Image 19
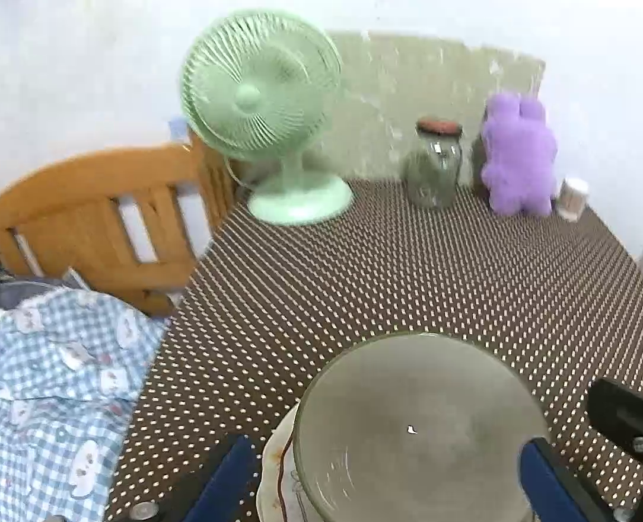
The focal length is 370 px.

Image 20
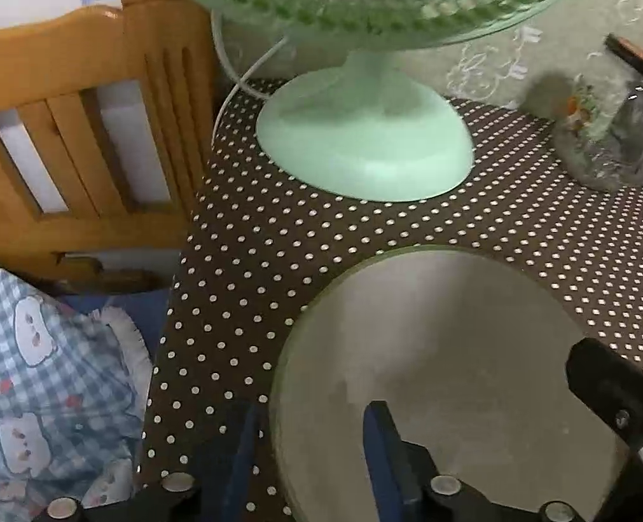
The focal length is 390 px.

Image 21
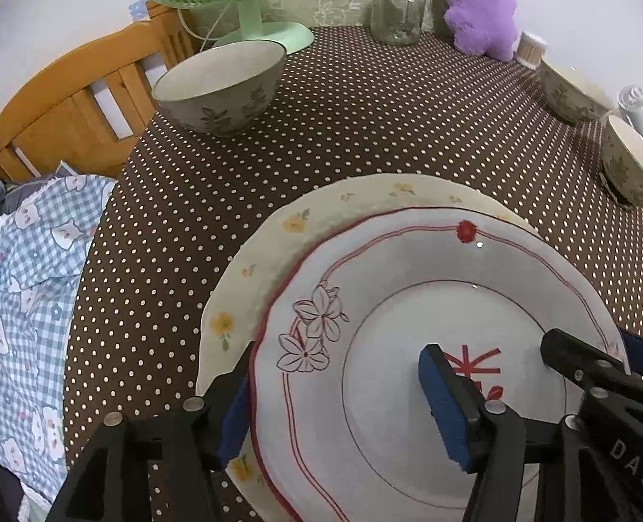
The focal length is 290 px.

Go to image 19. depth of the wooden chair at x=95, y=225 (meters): 0.753
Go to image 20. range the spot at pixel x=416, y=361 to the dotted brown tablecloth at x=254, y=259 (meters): 0.114
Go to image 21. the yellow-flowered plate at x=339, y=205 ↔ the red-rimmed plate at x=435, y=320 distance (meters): 0.077
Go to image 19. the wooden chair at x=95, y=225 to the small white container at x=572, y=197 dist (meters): 1.003
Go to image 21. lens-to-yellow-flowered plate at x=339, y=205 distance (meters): 0.153
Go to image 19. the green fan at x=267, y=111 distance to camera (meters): 0.420
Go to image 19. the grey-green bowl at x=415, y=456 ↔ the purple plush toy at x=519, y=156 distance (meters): 0.530
